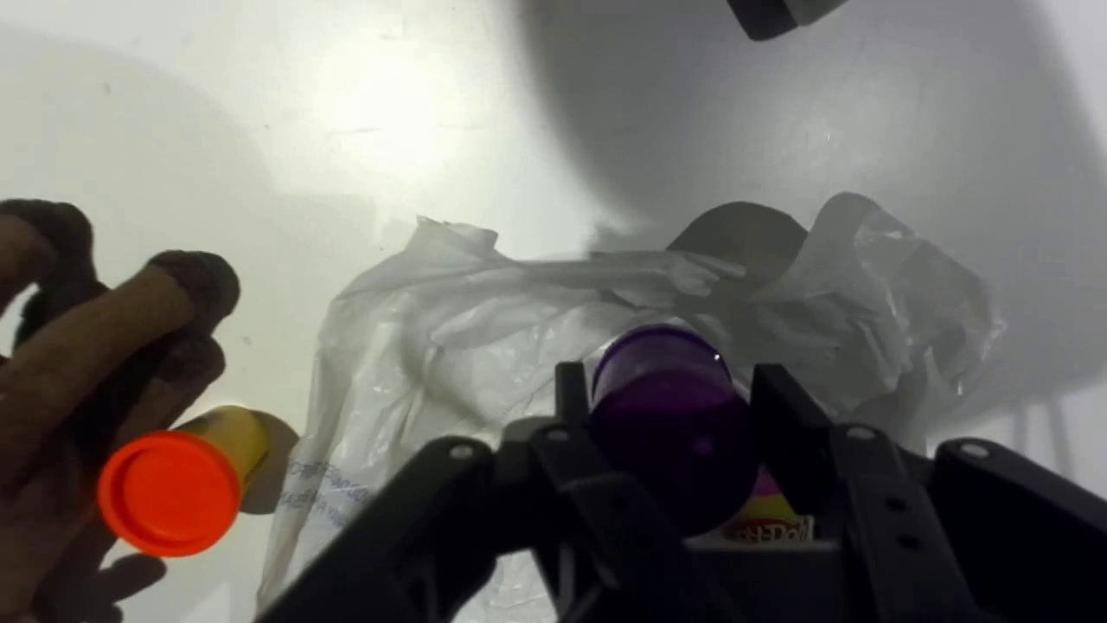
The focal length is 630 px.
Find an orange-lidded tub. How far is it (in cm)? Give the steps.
Location: (177, 493)
Edge pixels: (130, 442), (241, 503)
Apparent size = √((241 − 130)² + (503 − 442)²) = 127 px
Actual size ≈ 4.7 cm
Depth = focal length × actual size ÷ apparent size = 630 × 4.7 ÷ 127 = 23.3 cm
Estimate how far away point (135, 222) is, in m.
0.28
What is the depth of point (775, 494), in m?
0.26
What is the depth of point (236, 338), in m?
0.29
